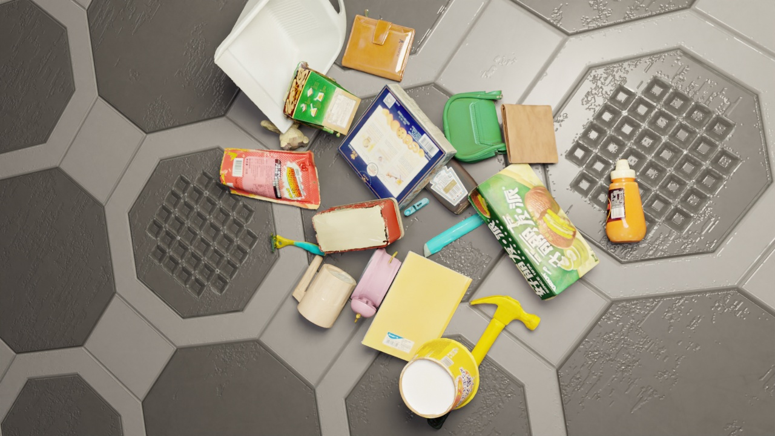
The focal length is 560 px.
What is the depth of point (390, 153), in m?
1.05
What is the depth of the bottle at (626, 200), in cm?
99.3
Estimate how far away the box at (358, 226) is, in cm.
108.8
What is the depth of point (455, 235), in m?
1.09
